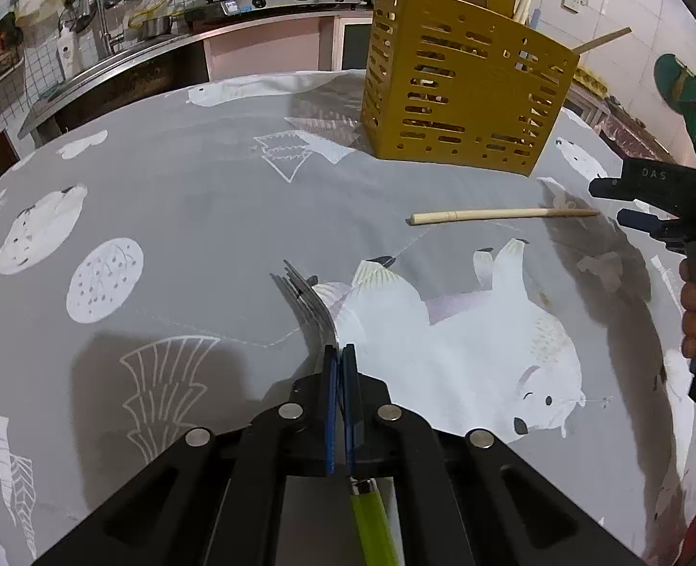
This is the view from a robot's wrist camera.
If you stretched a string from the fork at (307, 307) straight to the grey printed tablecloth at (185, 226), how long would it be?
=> 91 millimeters
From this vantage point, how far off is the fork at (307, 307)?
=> 138 millimeters
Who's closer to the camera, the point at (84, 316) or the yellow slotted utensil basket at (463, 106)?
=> The point at (84, 316)
